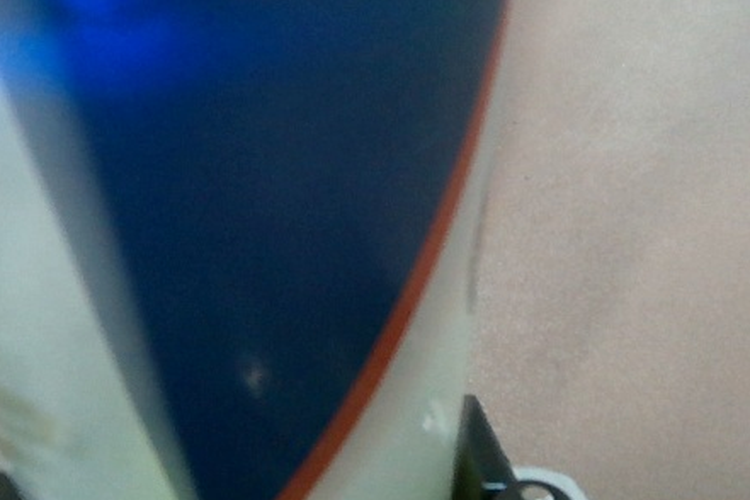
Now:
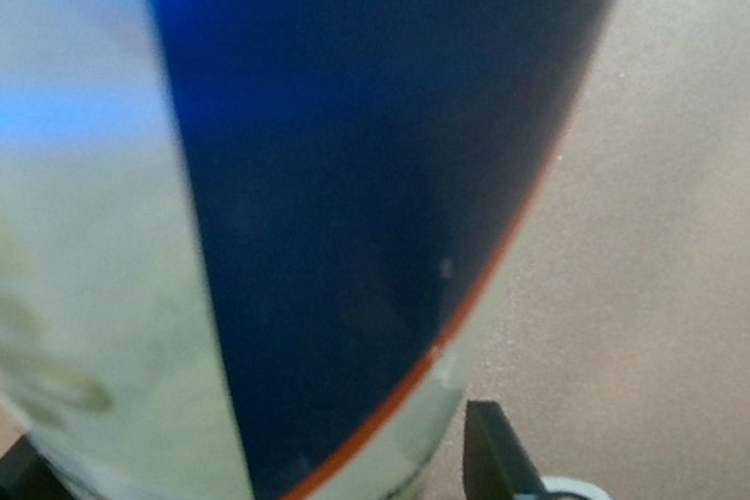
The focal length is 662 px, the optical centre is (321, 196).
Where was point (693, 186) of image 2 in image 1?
[740, 270]
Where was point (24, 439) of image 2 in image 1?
on the gripper
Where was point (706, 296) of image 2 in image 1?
out of view
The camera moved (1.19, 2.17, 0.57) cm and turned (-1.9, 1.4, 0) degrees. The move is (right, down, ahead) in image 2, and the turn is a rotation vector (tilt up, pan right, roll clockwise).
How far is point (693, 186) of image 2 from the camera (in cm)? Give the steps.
Match in image 1: (740, 270)
Lens distortion: small
Without the rotation = (740, 270) rotated by (1.9, -1.4, 0) degrees = (716, 247)
Disparity in y = 247 - 186 = 61 px
Pixels from centre = 247 - 196 = 51 px
Depth = (focal length * move down - pixels from centre * move ahead) / disparity = (662 * 2.17 - 51 * 0.57) / 61 = (1436.54 - 29.07) / 61 = 1407.47 / 61 = 23.1 cm
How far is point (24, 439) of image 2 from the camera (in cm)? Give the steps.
Match in image 1: it moves with the camera, so can't triangulate
Estimated depth: about 13.0 cm
